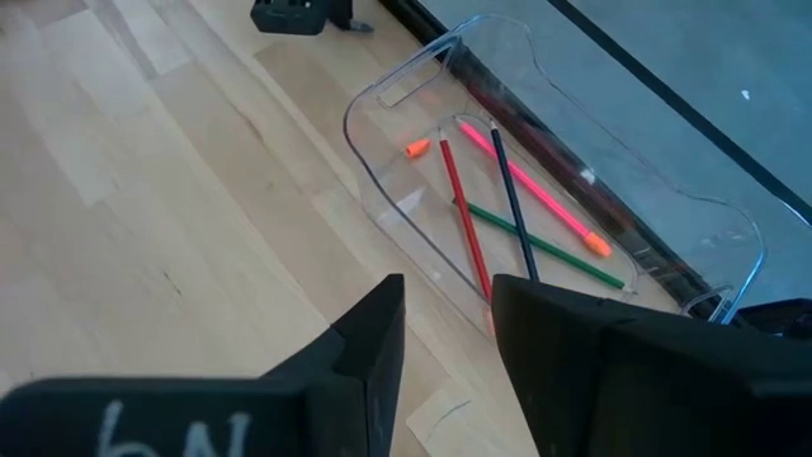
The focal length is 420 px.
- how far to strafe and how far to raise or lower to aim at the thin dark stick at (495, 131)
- 0.070 meters to the right, 0.003 meters up.
